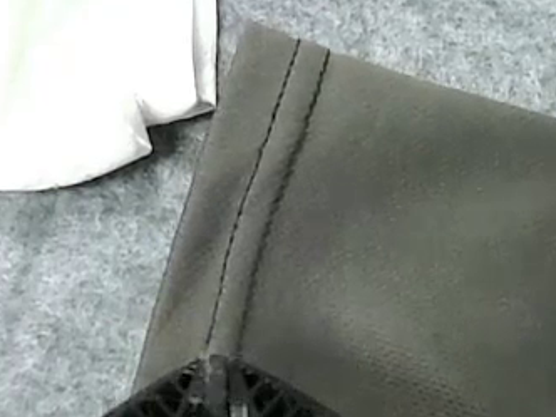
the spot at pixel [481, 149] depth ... 158 mm
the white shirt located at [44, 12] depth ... 150 mm
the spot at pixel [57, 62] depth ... 149 mm
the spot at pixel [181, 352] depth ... 146 mm
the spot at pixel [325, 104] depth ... 158 mm
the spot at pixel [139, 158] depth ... 163 mm
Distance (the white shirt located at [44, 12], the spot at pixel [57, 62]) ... 10 mm
